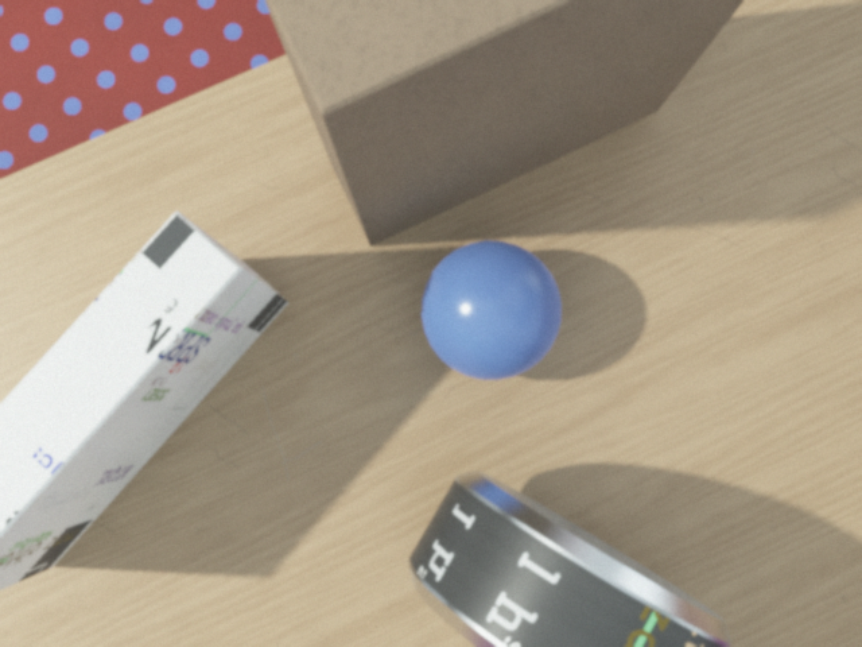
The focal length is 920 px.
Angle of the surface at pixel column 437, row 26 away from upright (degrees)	90
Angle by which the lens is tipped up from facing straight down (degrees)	5
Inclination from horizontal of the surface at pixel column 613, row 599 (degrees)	2
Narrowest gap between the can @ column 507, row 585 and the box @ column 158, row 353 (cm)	8
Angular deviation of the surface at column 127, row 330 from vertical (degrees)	90
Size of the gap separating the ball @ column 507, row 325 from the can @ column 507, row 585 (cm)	3
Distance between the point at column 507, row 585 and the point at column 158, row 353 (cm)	10
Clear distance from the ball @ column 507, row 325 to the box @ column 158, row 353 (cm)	4
